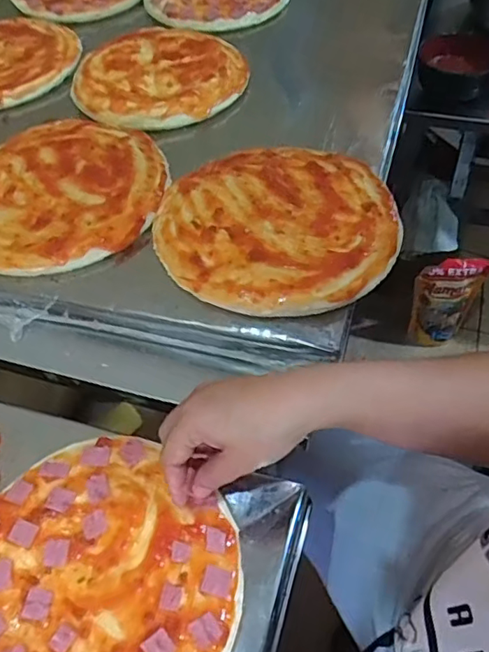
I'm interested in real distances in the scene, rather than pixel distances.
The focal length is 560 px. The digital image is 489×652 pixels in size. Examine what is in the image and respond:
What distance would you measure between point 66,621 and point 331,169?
41.1 centimetres

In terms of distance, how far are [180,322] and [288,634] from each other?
0.845m

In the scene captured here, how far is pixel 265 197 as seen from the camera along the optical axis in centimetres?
48.4

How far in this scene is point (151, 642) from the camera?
35.4cm

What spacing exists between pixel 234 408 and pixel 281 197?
0.220 m

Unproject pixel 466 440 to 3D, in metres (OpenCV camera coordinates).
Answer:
(0.143, 0.073, 0.358)

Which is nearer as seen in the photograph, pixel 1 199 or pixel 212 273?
pixel 212 273

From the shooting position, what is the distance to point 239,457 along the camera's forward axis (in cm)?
36.4

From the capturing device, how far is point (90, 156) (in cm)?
53.7

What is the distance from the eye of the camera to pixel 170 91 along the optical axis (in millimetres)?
619

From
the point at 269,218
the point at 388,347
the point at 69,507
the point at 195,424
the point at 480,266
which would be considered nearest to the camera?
the point at 195,424

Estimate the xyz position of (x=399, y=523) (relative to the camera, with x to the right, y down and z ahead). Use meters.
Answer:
(0.151, 0.191, 0.548)

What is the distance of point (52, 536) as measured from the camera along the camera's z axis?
1.317 feet

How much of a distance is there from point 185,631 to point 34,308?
0.278m

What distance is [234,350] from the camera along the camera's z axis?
44.4 cm

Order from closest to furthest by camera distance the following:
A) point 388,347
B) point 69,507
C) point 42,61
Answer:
point 69,507 → point 42,61 → point 388,347

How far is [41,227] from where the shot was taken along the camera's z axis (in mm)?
487

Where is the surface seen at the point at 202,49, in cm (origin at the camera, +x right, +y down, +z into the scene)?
(-4.9, -33.0, 65.5)

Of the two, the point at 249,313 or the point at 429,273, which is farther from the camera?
the point at 429,273

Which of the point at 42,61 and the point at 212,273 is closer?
the point at 212,273

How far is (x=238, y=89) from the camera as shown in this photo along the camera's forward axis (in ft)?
2.034

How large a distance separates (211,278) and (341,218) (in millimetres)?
128

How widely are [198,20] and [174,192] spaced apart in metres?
0.354
